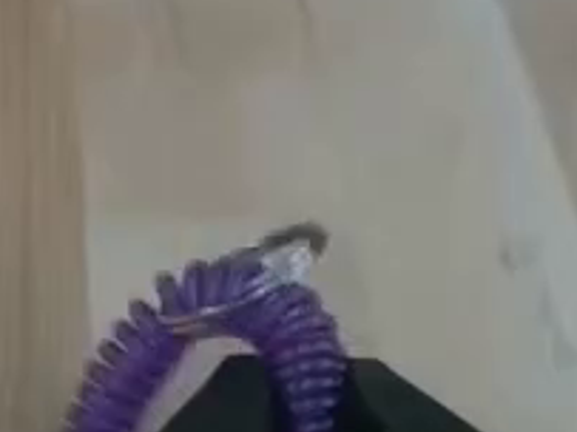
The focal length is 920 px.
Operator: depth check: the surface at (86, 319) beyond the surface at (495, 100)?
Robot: no
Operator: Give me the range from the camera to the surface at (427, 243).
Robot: 16.4 cm
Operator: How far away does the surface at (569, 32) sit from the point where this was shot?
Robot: 20.0 cm
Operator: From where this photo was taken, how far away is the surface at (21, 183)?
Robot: 15.1 cm
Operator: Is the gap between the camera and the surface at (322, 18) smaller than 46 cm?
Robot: yes
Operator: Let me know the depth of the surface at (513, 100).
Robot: 18.6 cm
